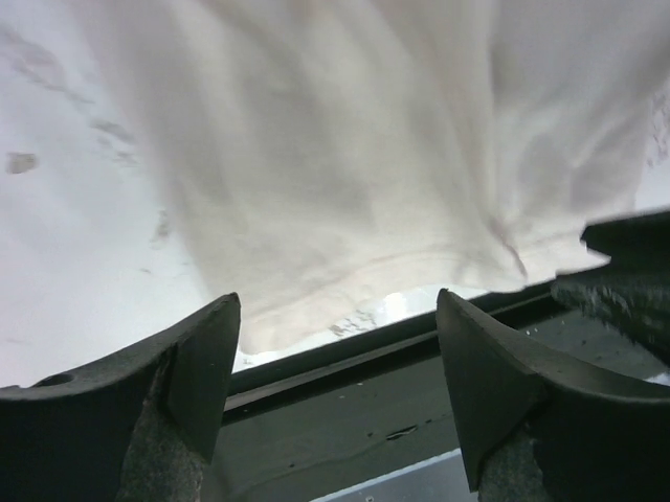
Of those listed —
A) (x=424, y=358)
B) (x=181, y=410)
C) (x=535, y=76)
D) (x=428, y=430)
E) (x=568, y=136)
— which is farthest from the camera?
(x=428, y=430)

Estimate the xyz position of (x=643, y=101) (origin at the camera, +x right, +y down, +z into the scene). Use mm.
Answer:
(149, -74, 200)

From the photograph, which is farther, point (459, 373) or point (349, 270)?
point (349, 270)

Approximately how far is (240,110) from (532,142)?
0.449 ft

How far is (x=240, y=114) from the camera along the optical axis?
0.522ft

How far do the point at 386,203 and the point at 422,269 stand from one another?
0.048 meters

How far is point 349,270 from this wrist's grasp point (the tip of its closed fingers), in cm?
6.4

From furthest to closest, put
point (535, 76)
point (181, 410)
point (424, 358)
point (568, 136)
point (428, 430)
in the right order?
point (428, 430), point (424, 358), point (568, 136), point (535, 76), point (181, 410)

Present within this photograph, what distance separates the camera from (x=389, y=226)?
0.667 ft

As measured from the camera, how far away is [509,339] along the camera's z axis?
0.325 ft

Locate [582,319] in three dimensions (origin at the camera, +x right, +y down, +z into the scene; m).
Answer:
(0.167, 0.046, 0.281)

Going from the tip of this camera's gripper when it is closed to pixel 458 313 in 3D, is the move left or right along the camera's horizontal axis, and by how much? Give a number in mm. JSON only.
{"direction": "right", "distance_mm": 37}

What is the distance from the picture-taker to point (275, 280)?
0.205m

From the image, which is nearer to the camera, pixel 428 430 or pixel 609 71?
pixel 609 71

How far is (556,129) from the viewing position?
0.196m

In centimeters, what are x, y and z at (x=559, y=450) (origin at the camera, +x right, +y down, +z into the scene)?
(3.6, 3.2, 6.6)

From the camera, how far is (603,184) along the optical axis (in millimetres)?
222

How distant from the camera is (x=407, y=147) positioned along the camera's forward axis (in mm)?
183

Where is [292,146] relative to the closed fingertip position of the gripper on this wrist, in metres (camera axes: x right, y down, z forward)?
(-0.018, -0.063, 0.021)

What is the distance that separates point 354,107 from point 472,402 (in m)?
0.119

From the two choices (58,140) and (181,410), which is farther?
(58,140)

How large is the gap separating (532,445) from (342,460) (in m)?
0.253

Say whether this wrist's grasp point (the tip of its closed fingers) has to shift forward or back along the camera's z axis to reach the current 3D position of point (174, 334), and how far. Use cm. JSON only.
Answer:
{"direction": "back", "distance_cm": 4.6}

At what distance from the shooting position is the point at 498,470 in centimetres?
9.2

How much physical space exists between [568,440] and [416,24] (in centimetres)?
15.0

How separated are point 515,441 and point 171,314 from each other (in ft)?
0.551

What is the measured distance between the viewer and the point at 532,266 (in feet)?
0.795
